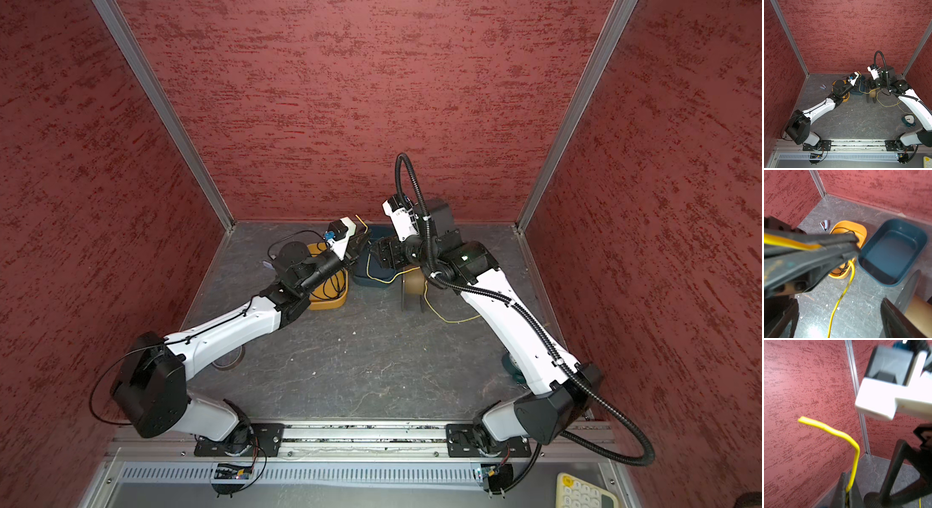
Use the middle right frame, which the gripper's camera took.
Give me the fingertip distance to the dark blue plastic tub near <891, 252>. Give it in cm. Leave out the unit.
40.2

